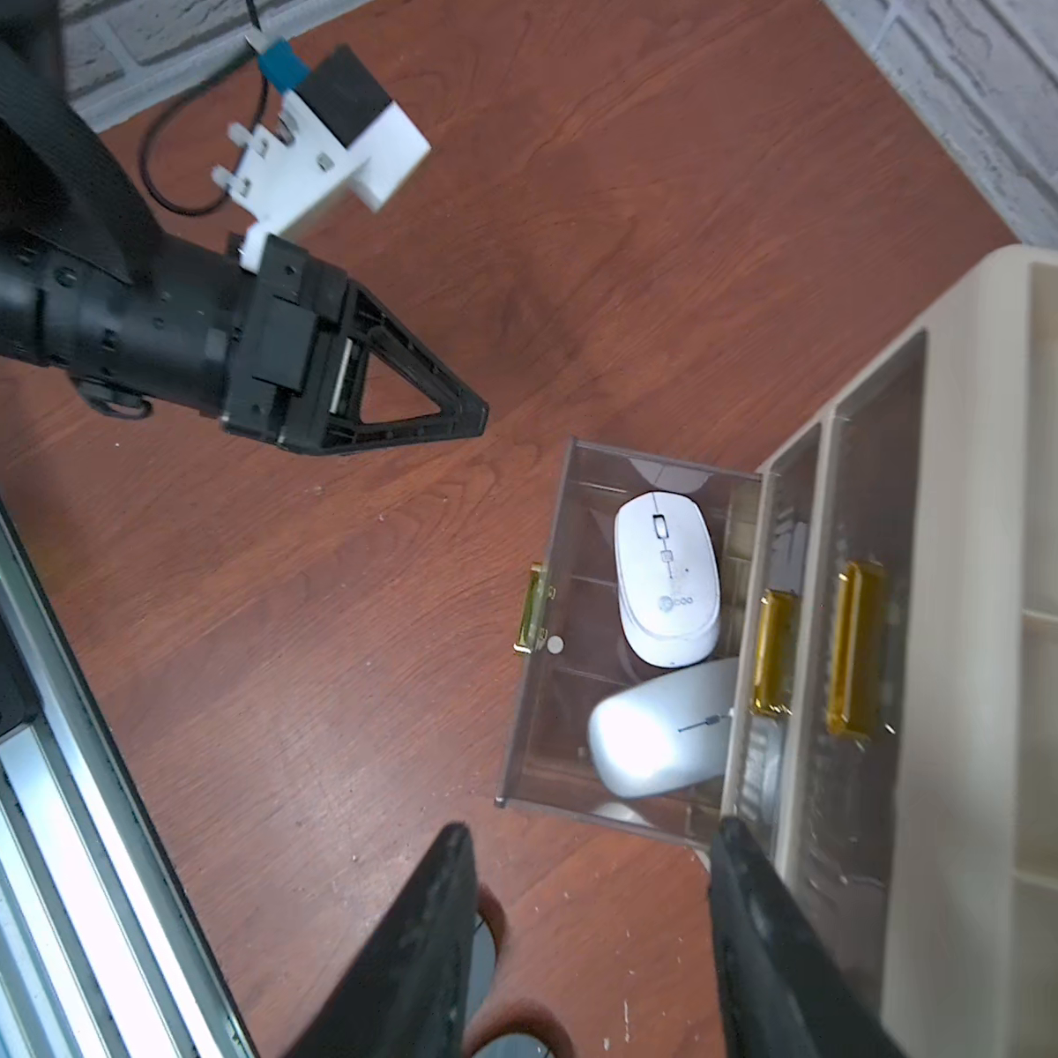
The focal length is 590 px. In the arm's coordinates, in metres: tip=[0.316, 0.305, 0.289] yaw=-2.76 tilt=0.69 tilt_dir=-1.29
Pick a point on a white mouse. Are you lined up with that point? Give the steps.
White mouse: at (666, 585)
Spot straight below the gripper: (568, 718)
Gap right in the picture: about 0.054 m
Gap up in the picture: about 0.072 m
Picture right, in the arm's axes = (cos(yaw), sin(yaw)) = (cos(-2.76), sin(-2.76)) = (-0.928, -0.372)
Picture up, in the arm's axes = (-sin(yaw), cos(yaw)) = (0.372, -0.928)
Move = gap right * picture right + gap up * picture up = 0.054 * (-0.928, -0.372) + 0.072 * (0.372, -0.928) = (-0.023, -0.087) m
Target = tip + move = (0.316, 0.305) + (-0.023, -0.087) = (0.293, 0.218) m
Distance to move = sqrt((-0.023)^2 + (-0.087)^2) = 0.090 m
Lined up (within 0.02 m)? 0.090 >= 0.02, so no
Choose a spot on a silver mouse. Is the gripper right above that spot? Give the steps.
Silver mouse: at (661, 729)
Spot straight below the gripper: (568, 718)
Gap right in the picture: about 0.051 m
Gap up in the picture: about -0.002 m
Picture right, in the arm's axes = (cos(yaw), sin(yaw)) = (cos(-2.76), sin(-2.76)) = (-0.928, -0.372)
Picture up, in the arm's axes = (-sin(yaw), cos(yaw)) = (0.372, -0.928)
Move = gap right * picture right + gap up * picture up = 0.051 * (-0.928, -0.372) + (-0.002) * (0.372, -0.928) = (-0.048, -0.017) m
Target = tip + move = (0.316, 0.305) + (-0.048, -0.017) = (0.268, 0.288) m
Distance to move = sqrt((-0.048)^2 + (-0.017)^2) = 0.051 m
Lined up (within 0.02 m)? 0.051 >= 0.02, so no
